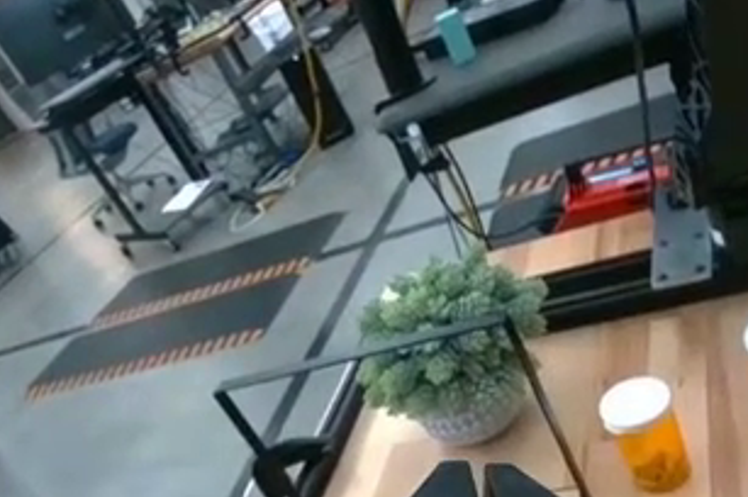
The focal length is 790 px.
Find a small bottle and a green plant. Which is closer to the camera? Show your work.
Small bottle: pixel (639, 422), depth ≈ 48.1 cm
Green plant: pixel (430, 378), depth ≈ 56.4 cm
Comparison: 48.1 < 56.4
Closer to the camera: small bottle
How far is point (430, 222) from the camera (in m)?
3.242
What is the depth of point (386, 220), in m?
3.468
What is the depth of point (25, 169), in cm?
542.3
